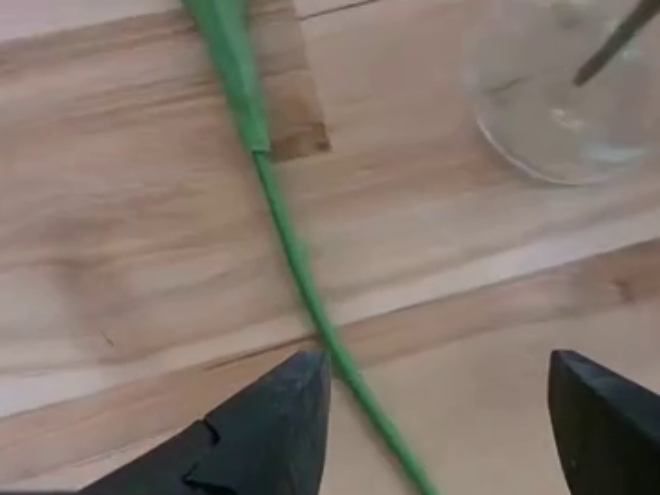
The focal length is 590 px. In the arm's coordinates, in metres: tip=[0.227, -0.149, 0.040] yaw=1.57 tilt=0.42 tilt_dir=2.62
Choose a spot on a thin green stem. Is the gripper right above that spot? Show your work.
Thin green stem: pixel (328, 333)
Spot straight below the gripper: (394, 350)
Error right in the image ≈ -0.017 m
Error up in the image ≈ 0.005 m
Image right, in the arm's axes = (cos(yaw), sin(yaw)) = (cos(1.57), sin(1.57)) = (0.001, 1.000)
Image up, in the arm's axes = (-sin(yaw), cos(yaw)) = (-1.000, 0.001)
Move = error right × image right + error up × image up = -0.017 × (0.001, 1.000) + 0.005 × (-1.000, 0.001) = (-0.005, -0.017) m
Goal = tip + move = (0.227, -0.149) + (-0.005, -0.017) = (0.222, -0.166) m
Distance to move = √((-0.005)² + (-0.017)²) = 0.018 m
Lined up (within 0.02 m)? 0.018 < 0.02, so yes
